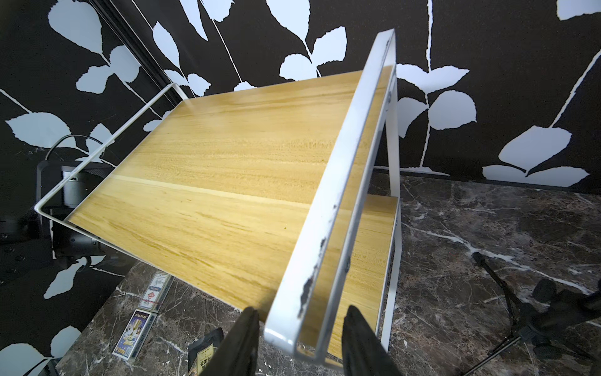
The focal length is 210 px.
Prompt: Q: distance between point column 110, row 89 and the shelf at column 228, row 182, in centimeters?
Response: Between point column 110, row 89 and the shelf at column 228, row 182, the distance is 66.6cm.

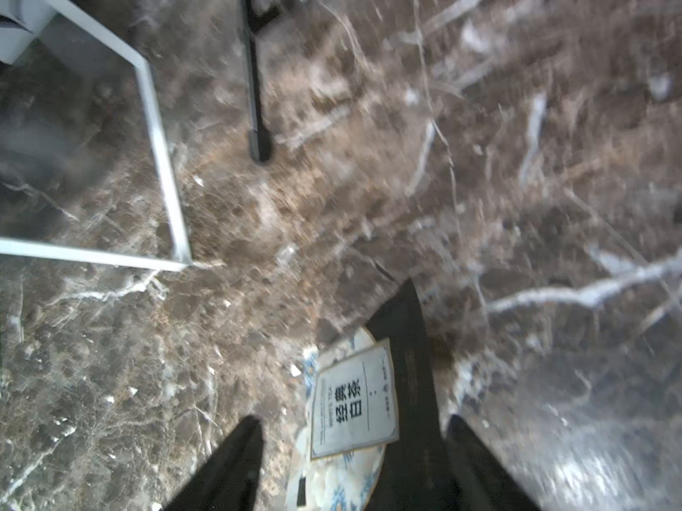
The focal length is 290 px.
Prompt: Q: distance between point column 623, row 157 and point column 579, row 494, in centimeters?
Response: Between point column 623, row 157 and point column 579, row 494, the distance is 13.9cm.

